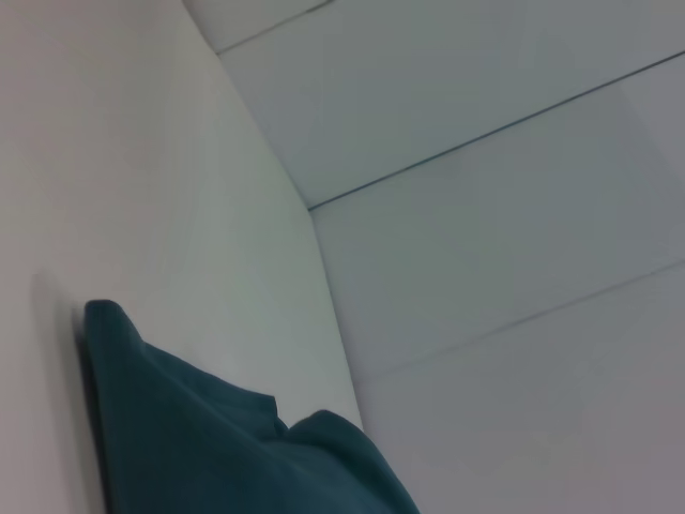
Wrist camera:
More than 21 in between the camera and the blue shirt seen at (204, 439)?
no
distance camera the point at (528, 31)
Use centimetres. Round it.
105
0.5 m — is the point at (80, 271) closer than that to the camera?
yes
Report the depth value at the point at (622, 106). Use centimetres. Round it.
115
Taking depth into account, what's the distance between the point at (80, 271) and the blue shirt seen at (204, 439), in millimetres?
126
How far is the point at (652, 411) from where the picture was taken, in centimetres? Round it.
88
